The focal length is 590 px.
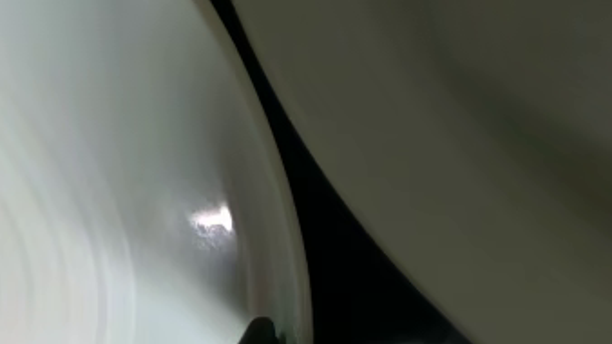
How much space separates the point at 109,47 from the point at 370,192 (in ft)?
0.14

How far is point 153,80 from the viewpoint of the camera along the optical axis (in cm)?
8.3

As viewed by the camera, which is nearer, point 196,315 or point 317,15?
point 317,15

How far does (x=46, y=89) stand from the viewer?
3.36 inches

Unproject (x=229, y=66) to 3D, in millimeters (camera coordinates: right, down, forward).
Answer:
(-11, -15, 82)

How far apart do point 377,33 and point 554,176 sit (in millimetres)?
32

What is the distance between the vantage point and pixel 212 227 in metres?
0.09

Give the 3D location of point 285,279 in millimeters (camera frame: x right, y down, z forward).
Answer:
(-3, 16, 89)

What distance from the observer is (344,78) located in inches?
2.99

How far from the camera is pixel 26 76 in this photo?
85 mm

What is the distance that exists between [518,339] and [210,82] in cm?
5.4

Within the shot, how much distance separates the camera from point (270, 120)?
0.279 feet

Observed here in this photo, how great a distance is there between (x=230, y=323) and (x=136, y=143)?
3.3 centimetres

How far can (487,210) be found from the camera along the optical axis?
0.08m

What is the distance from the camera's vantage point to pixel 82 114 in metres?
0.09

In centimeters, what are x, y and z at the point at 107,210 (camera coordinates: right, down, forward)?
(-3.1, 0.6, 9.1)

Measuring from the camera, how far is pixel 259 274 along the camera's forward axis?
90mm

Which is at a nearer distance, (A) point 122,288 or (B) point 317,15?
(B) point 317,15
